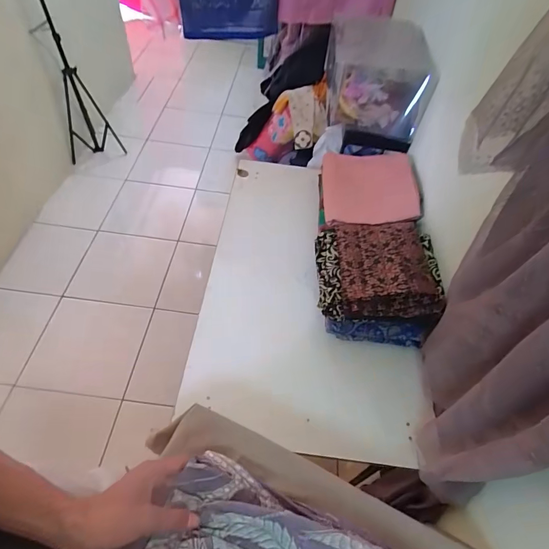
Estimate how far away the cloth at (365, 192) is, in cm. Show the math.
Edges: (322, 188), (419, 188)
Actual size ≈ 26.3 cm
Apparent size = 419 - 322 = 97 px
Focal length ≈ 370 px
Depth = focal length · actual size / apparent size = 370 · 26.3 / 97 = 100.3 cm
